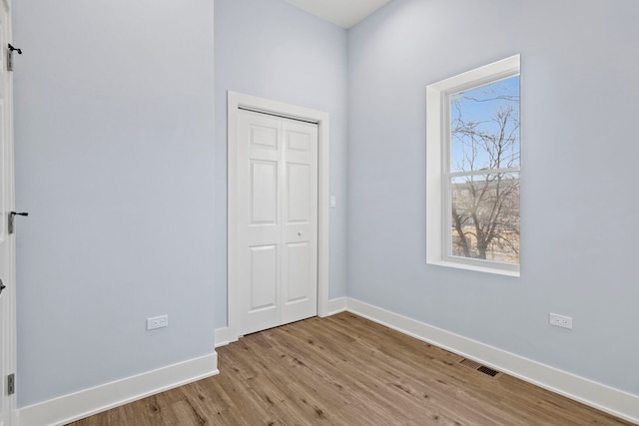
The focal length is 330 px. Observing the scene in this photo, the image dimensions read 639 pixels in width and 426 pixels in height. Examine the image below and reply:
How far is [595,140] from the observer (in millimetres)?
1980

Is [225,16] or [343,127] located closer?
[225,16]

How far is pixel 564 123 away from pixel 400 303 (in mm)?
1978

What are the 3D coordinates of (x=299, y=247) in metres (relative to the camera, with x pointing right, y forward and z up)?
(-0.22, 3.46, -0.37)

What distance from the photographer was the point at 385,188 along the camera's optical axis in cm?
333

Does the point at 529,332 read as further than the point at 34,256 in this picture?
Yes

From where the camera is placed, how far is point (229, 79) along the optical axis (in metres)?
2.91

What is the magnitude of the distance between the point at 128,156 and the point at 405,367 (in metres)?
2.42

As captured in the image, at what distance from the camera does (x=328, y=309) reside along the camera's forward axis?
3.62m

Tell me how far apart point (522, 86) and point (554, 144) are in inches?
18.9

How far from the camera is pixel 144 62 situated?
6.84ft

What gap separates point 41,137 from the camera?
1773 mm

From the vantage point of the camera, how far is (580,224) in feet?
6.72

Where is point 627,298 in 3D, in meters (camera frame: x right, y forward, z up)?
(1.77, 1.88, -0.49)

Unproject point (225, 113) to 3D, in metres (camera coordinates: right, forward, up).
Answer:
(-0.83, 2.88, 0.88)

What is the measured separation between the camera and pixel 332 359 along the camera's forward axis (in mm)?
2588

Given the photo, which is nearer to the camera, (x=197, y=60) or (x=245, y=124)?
(x=197, y=60)

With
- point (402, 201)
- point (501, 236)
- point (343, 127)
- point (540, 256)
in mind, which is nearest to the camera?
point (540, 256)

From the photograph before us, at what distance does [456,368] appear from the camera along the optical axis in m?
2.44

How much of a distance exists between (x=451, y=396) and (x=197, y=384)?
1681 mm

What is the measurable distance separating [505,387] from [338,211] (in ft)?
7.21

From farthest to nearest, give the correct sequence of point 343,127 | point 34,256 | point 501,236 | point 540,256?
point 343,127 → point 501,236 → point 540,256 → point 34,256

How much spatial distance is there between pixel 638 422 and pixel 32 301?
339cm
